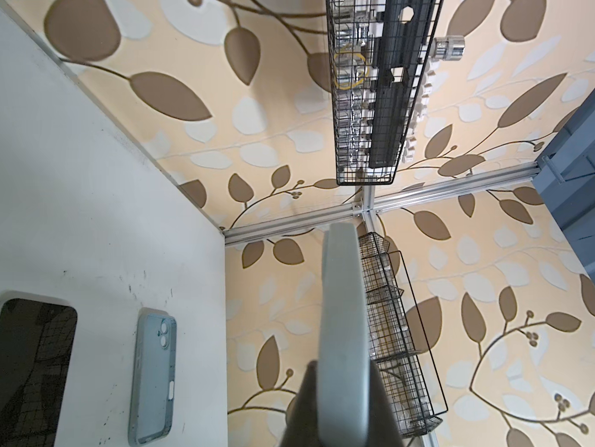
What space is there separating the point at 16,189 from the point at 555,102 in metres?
0.922

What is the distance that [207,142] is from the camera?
0.576 meters

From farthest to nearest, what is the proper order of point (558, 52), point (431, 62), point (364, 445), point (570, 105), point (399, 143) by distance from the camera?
point (570, 105), point (558, 52), point (399, 143), point (431, 62), point (364, 445)

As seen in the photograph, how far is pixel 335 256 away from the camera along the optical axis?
8.1 centimetres

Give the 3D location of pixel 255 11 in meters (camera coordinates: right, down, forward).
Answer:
(-0.054, -0.262, 0.386)

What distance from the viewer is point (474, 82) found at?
20.01 inches

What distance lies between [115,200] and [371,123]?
14.37 inches

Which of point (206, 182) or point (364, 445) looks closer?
point (364, 445)

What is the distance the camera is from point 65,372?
31.8 centimetres

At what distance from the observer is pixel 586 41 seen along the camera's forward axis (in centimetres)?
44.8

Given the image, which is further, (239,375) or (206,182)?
(239,375)

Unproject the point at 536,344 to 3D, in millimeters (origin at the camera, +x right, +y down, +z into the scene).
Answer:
(569, 270, 614)

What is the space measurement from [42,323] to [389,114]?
39.9 centimetres

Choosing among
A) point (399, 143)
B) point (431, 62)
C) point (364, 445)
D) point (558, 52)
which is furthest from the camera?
point (558, 52)

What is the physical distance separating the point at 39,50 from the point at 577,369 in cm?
107.4

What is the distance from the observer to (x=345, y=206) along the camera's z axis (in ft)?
2.732

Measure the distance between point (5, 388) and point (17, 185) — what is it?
168 millimetres

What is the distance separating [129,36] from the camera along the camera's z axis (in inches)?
15.91

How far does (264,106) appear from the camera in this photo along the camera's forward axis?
516 millimetres

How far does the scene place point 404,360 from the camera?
2.072ft

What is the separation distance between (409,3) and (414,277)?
628 millimetres

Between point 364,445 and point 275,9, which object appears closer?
point 364,445

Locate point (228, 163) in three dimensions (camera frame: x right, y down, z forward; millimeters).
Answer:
(-139, -118, 633)
